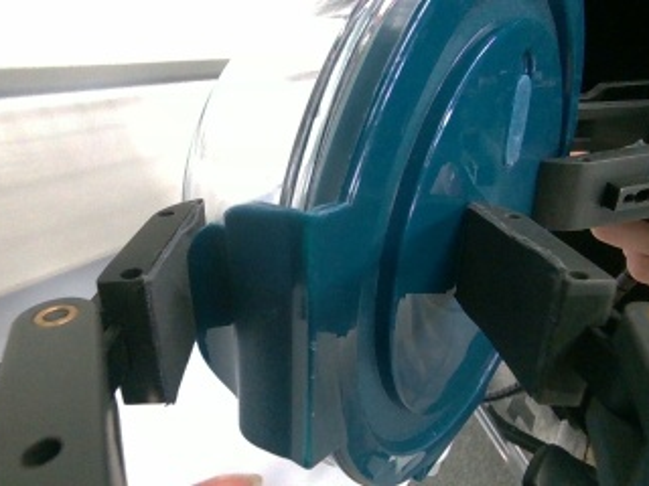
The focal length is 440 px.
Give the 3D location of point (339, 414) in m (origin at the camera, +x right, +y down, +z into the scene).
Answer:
(0.003, 0.036, 0.092)

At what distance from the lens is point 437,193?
9.5 centimetres

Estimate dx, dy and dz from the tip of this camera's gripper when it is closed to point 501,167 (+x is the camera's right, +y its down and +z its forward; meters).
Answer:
(0.044, -0.023, 0.012)

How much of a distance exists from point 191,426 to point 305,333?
0.881 feet

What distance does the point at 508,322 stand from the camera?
0.292ft

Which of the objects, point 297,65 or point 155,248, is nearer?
point 155,248

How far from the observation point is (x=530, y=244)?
0.083 m

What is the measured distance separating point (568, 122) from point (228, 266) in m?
0.146

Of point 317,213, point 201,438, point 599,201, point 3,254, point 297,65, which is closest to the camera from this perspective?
point 317,213

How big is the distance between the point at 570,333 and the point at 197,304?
7.1cm

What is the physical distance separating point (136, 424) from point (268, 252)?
0.264m

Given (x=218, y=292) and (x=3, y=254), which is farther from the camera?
(x=3, y=254)

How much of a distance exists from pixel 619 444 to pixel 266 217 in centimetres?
6.6

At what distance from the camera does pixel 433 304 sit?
0.112 metres

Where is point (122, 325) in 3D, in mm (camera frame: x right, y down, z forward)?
(-35, 14, 74)

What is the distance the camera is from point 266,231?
0.078 m

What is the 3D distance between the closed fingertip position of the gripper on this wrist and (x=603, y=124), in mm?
145

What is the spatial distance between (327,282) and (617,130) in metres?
0.173

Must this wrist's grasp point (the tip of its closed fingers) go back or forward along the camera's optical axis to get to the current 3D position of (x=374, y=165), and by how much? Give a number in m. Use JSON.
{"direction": "back", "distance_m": 0.030}

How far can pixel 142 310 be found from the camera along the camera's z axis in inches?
2.86

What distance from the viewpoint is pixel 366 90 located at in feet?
0.264

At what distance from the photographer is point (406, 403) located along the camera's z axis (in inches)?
4.47

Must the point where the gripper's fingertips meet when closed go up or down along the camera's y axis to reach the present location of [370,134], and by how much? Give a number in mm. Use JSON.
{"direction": "up", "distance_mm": 22}

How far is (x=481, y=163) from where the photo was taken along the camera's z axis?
0.356 feet

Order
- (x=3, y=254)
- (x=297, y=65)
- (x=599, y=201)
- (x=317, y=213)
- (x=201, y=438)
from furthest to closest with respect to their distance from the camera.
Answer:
(x=201, y=438) > (x=3, y=254) > (x=599, y=201) > (x=297, y=65) > (x=317, y=213)

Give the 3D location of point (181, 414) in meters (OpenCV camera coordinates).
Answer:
(-0.101, 0.121, 0.305)

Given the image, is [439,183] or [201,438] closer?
[439,183]
